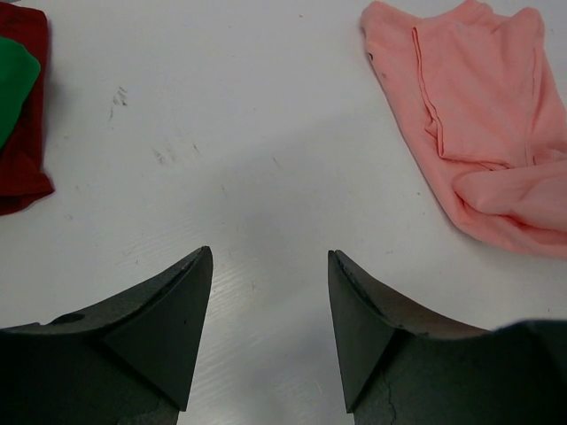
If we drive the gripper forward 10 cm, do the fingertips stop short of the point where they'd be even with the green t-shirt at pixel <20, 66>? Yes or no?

yes

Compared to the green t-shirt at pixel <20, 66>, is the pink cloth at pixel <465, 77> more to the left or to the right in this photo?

right

